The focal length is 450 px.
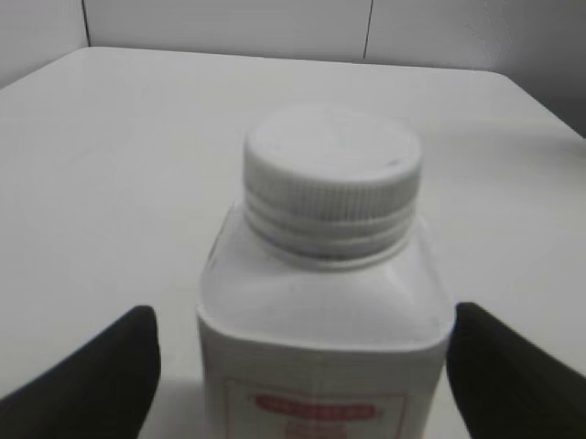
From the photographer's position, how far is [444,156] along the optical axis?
0.380 meters

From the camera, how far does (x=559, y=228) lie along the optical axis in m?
0.294

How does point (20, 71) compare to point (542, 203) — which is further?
point (20, 71)

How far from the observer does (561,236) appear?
28.6cm

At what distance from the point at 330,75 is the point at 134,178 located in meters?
0.323

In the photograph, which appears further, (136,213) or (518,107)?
(518,107)

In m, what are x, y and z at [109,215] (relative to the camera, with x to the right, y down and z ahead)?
(-0.109, 0.006, 0.269)

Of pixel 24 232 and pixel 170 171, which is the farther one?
pixel 170 171

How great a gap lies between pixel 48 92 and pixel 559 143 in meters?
0.478

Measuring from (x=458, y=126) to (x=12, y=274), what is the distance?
38.2cm

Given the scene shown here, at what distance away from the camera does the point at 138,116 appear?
1.308 feet

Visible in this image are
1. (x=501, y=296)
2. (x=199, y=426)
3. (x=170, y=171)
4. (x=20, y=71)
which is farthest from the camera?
(x=20, y=71)

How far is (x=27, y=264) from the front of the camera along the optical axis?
225mm

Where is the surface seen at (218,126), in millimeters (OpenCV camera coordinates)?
(-65, -68, 393)

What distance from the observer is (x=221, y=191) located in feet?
0.992

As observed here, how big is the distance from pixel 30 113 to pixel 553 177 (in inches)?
17.03

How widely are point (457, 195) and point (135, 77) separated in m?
0.355

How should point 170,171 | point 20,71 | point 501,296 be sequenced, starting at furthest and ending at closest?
point 20,71 > point 170,171 > point 501,296

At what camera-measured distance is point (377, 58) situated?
621 mm

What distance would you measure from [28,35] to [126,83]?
0.137 m

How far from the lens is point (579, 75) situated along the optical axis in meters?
0.613

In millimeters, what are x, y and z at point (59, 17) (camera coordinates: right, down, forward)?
(-287, -230, 558)

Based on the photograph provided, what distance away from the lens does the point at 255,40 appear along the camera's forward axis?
609 mm
